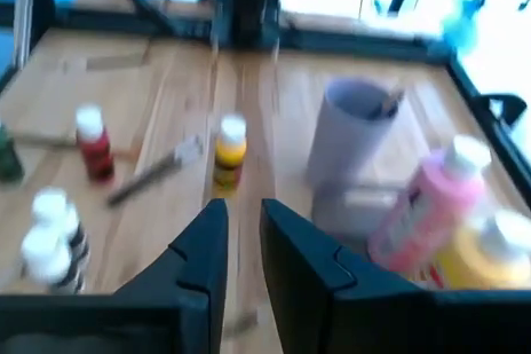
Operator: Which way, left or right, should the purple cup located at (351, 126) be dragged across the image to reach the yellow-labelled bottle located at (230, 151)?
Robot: left
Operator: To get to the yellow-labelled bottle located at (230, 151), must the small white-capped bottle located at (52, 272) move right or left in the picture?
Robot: right
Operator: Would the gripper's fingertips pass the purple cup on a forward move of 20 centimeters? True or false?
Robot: false
